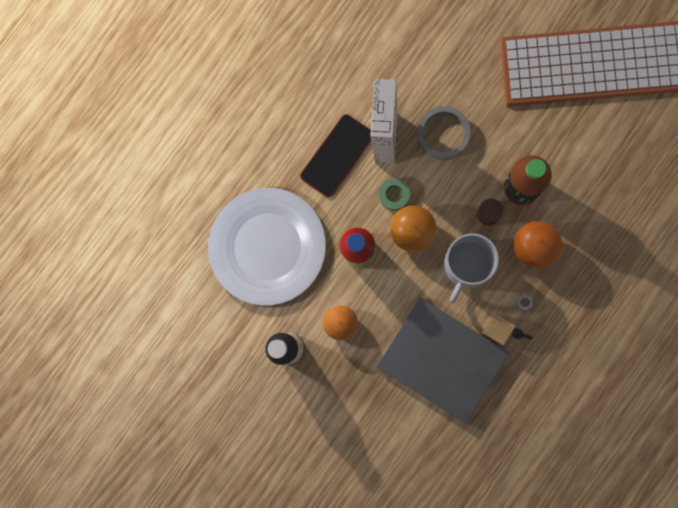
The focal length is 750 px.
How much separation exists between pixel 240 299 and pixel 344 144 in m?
0.346

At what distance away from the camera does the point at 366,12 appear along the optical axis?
1441 mm

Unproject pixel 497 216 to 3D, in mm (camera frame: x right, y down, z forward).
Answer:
(281, -67, 1332)

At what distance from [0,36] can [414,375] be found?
1.049 metres

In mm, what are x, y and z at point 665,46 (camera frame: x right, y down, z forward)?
(592, -376, 1367)

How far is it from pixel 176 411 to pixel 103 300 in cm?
25.2

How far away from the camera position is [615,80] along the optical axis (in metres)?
1.370

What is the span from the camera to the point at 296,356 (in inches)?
50.57

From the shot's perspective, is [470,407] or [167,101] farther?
[167,101]

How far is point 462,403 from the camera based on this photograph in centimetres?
132.1

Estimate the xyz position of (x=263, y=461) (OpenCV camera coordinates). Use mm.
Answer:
(-137, 374, 1359)

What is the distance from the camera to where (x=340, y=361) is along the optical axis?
136.7 centimetres

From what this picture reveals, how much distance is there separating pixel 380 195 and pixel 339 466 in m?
0.495

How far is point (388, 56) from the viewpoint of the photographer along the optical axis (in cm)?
142.7

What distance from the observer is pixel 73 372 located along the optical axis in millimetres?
1408

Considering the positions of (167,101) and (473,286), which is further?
(167,101)

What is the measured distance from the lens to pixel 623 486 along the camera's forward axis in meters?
1.300

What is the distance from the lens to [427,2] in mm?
1433

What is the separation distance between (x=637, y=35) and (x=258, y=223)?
0.774 metres

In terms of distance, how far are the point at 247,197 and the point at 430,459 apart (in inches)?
22.75
